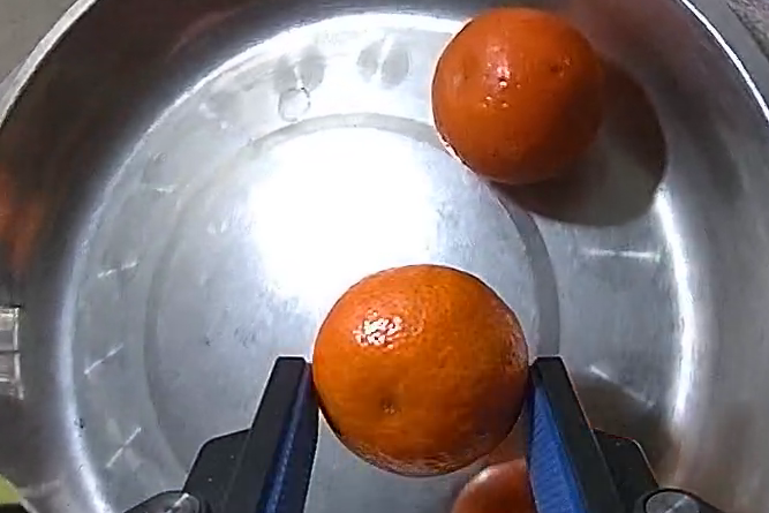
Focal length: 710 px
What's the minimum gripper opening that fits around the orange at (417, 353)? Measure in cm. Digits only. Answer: 3.5
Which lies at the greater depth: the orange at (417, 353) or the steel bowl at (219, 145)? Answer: steel bowl
